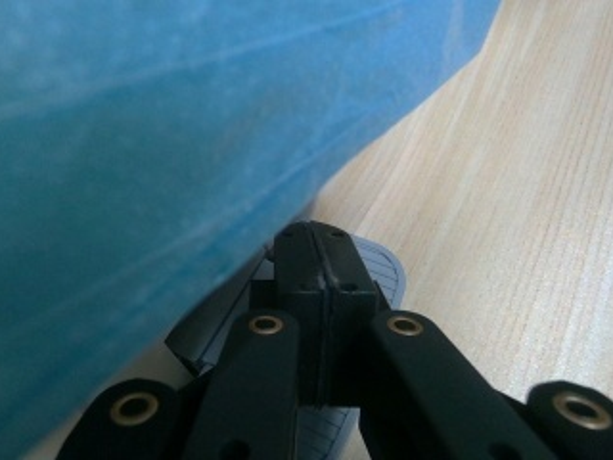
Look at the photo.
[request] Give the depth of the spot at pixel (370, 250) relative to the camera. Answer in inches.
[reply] ~4.9 inches
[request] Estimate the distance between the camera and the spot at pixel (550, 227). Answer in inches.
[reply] ~5.3 inches
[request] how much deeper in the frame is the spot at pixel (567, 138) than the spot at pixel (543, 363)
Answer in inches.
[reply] ~1.9 inches
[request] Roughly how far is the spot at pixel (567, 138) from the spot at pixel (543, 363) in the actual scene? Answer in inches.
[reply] ~3.5 inches
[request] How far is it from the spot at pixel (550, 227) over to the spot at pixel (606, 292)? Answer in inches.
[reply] ~0.9 inches
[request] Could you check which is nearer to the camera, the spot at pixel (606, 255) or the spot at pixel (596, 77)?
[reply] The spot at pixel (606, 255)
